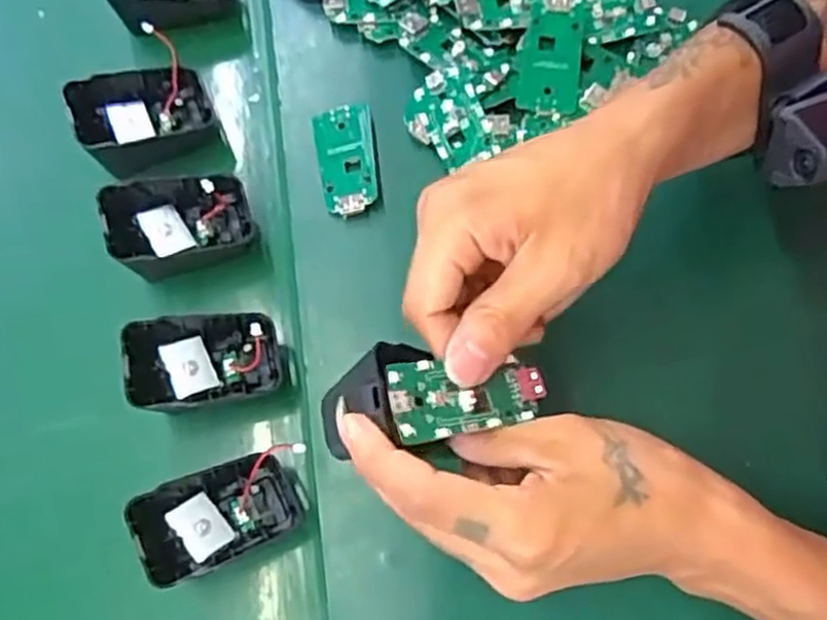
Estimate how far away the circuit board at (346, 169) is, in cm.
39.8
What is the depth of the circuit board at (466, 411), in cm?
29.2
